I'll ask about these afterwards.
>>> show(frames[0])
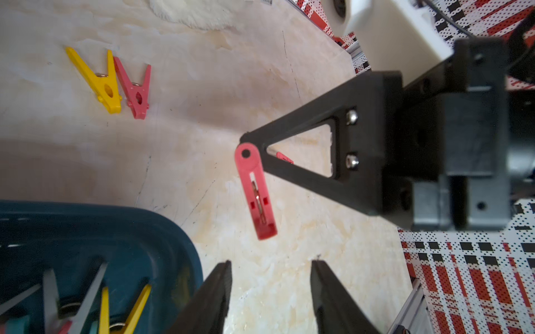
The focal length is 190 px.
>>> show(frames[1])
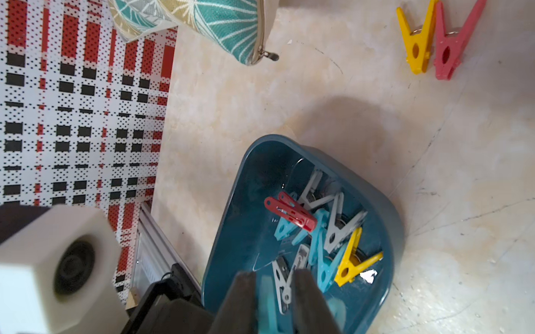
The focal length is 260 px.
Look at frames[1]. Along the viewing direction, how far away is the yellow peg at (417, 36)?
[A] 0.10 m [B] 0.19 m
B
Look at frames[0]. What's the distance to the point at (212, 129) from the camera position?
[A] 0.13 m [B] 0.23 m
B
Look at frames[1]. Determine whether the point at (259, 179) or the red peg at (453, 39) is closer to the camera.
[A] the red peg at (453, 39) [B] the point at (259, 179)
A
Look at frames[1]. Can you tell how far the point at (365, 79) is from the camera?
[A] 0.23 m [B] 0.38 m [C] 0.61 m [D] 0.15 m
A
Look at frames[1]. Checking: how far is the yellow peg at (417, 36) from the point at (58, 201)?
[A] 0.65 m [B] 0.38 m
A
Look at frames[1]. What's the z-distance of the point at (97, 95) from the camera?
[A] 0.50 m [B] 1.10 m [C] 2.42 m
A
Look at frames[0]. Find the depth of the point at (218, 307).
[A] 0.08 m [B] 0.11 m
A
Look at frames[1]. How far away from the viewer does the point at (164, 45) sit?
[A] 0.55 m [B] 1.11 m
A
